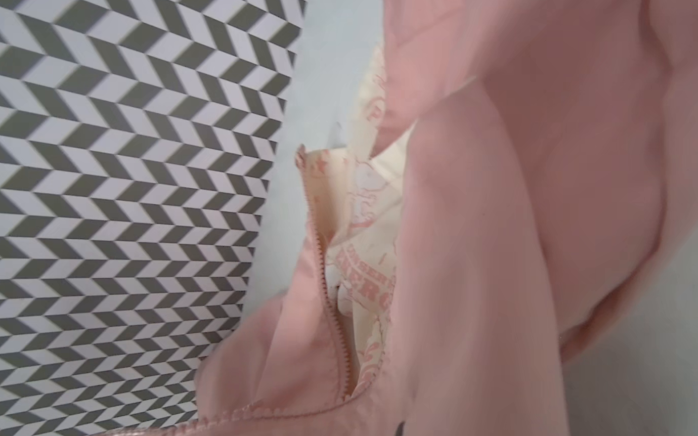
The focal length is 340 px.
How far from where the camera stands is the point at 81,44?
1.182 ft

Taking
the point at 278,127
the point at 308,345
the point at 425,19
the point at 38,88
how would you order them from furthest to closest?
the point at 278,127, the point at 38,88, the point at 308,345, the point at 425,19

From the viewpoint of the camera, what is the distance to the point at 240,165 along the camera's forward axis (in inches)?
18.73

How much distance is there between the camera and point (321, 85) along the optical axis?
0.367 metres

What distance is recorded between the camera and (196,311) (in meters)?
0.570

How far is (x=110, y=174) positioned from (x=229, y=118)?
0.136m

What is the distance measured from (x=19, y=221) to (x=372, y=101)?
0.393 meters

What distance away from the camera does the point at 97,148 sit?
1.315ft

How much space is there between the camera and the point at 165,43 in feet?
1.257

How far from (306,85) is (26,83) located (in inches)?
9.22

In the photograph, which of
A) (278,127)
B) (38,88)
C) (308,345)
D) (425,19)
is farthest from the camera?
(278,127)

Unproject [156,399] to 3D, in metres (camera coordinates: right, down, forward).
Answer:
(-0.322, 0.296, 0.631)

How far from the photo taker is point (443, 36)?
199mm

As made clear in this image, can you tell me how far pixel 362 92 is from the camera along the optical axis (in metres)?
0.270

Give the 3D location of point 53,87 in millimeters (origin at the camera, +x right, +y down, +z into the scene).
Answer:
(-256, -106, 367)

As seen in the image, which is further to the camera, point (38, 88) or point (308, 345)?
point (38, 88)

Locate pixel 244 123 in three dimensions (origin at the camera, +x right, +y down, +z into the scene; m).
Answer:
(-0.119, -0.105, 0.448)

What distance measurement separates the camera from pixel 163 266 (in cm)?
51.1

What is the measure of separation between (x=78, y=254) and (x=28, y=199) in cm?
8.1

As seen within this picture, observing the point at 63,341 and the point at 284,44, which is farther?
the point at 63,341

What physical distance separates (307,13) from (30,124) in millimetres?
274

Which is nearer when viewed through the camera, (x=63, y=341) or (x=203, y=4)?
(x=203, y=4)

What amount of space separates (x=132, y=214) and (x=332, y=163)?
285 mm
